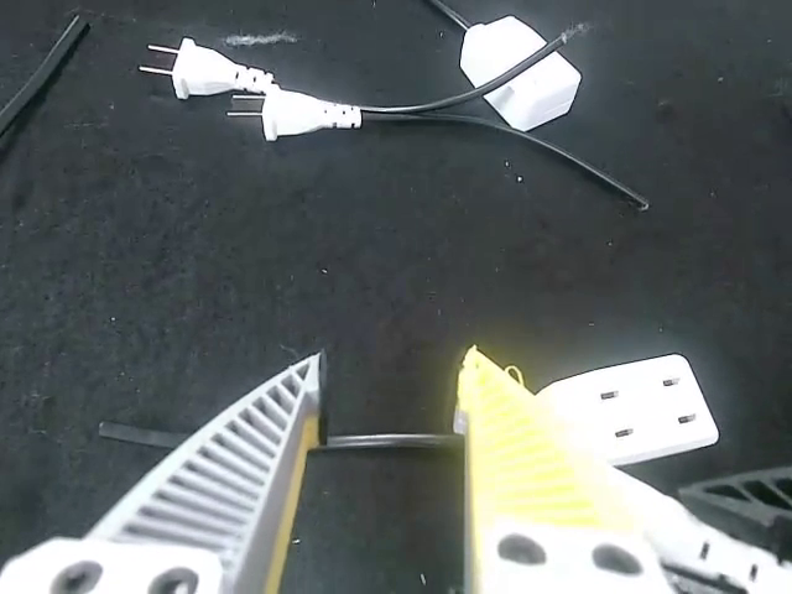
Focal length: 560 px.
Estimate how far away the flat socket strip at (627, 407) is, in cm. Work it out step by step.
Physical size ≈ 3.0 cm
Edge pixels: (617, 365), (640, 462)
Size in the image = √((640 − 617)² + (462 − 365)²) = 100 px
Depth = focal length × physical size ÷ size in the image = 560 × 3.0 ÷ 100 = 16.8 cm
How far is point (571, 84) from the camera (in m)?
0.233
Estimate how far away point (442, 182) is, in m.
0.230
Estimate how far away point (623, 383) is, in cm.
17.8
